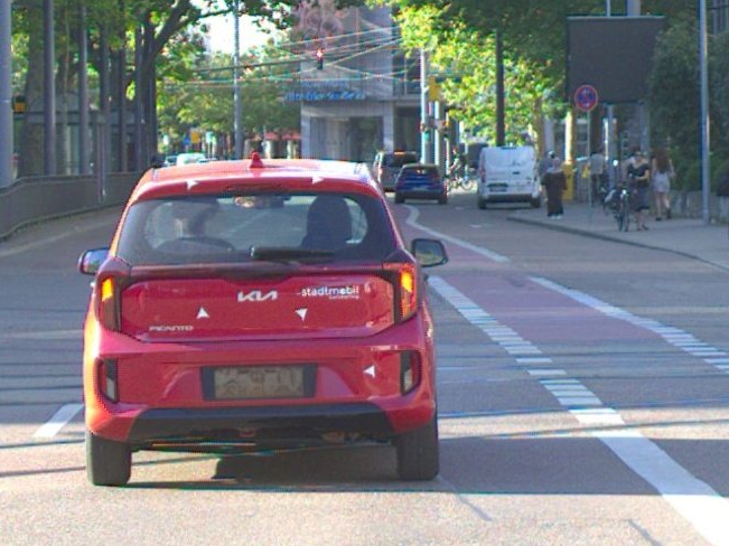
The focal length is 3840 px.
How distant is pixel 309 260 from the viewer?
656 inches

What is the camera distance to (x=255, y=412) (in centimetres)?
1656

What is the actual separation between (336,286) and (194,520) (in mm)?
1880

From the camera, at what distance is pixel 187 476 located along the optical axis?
56.7 ft

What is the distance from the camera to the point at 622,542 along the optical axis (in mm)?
13959

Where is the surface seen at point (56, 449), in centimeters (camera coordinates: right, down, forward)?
(-152, 87, 1905)

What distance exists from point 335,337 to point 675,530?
2.56m

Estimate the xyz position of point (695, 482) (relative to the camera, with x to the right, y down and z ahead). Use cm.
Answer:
(143, 90, 1652)

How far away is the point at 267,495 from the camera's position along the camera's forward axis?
16.0 m

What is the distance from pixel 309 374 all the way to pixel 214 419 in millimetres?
457

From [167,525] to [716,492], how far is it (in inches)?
98.5

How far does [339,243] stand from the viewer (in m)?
16.6

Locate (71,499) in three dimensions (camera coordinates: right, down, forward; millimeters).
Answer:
(-1221, 937, 16015)

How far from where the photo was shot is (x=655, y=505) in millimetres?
15653

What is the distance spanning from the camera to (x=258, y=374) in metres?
16.6

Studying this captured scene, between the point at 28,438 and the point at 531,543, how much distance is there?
636 centimetres

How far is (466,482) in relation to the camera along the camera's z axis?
54.7ft
